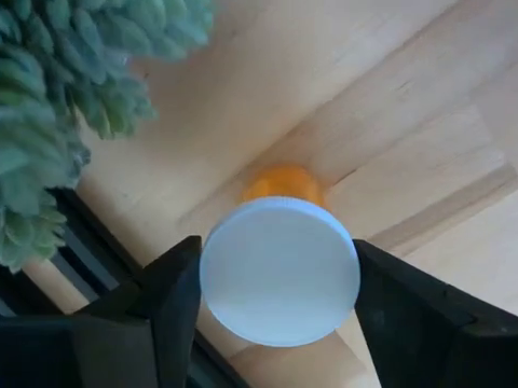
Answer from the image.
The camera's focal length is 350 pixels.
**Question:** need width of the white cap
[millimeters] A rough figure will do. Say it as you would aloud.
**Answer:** Forty millimetres

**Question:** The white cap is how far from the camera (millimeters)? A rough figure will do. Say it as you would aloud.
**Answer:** Eighty-nine millimetres

